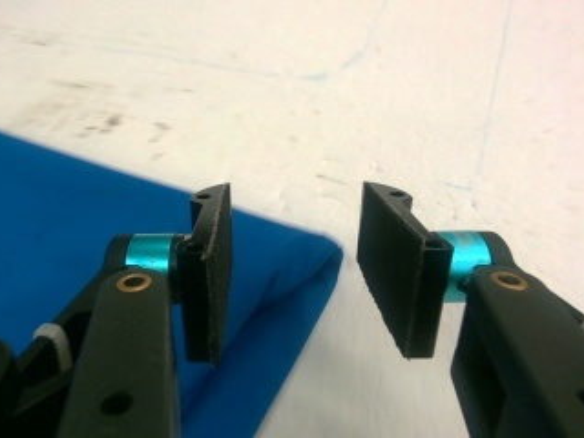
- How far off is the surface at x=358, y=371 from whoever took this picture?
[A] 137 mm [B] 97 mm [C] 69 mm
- [A]
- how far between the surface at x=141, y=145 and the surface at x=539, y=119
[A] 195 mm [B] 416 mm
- [A]
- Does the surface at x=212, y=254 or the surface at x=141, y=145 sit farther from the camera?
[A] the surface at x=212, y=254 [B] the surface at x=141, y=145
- [B]
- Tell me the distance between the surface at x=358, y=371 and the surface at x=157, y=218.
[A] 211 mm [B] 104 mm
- [B]
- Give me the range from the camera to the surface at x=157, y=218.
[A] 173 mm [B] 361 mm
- [A]
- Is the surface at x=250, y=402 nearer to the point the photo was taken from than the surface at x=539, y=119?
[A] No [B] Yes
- [B]
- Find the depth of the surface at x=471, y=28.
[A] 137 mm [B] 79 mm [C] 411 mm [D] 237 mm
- [D]
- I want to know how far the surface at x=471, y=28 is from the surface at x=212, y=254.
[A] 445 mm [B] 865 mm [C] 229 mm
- [C]
